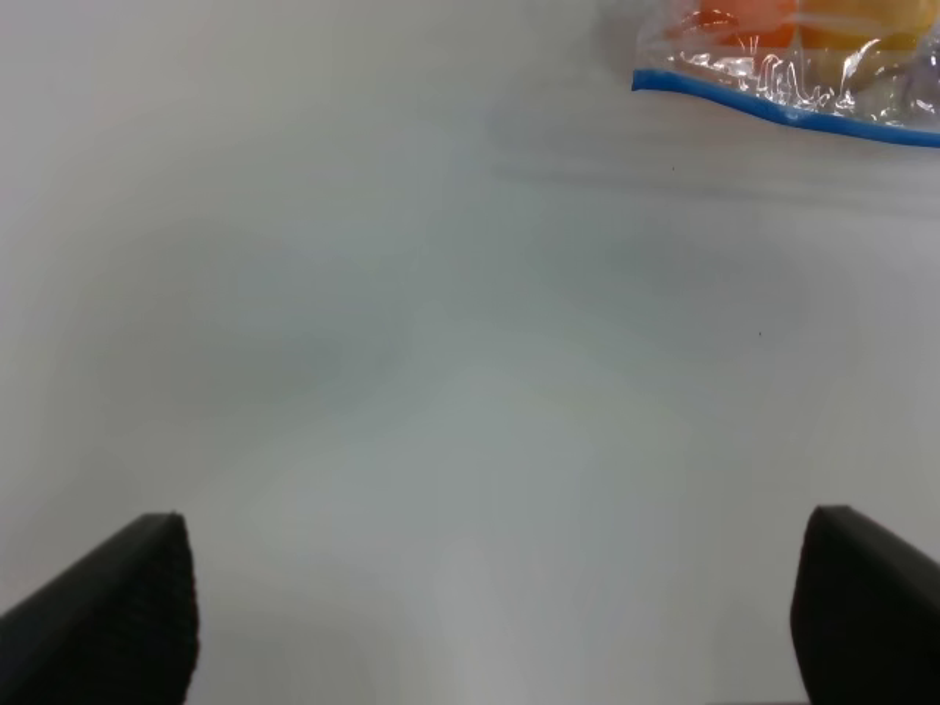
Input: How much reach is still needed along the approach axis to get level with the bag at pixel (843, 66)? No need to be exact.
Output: 0.40 meters.
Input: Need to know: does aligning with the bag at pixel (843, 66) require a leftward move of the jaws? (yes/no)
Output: no
